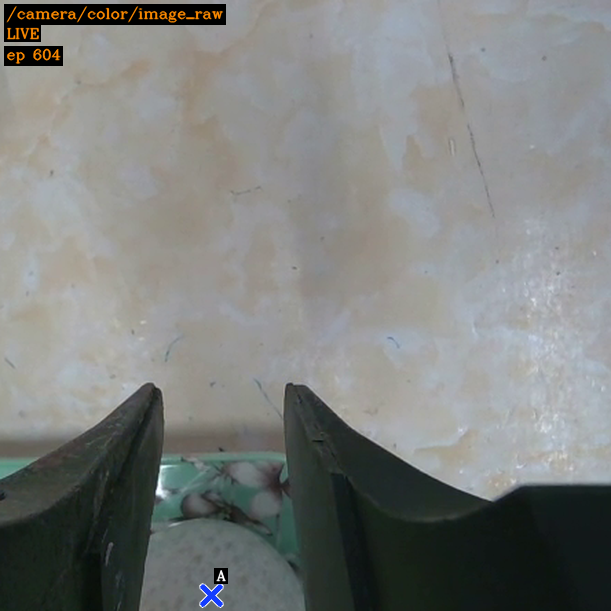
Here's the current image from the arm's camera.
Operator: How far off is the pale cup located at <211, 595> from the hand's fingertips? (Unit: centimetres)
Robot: 10.8 centimeters
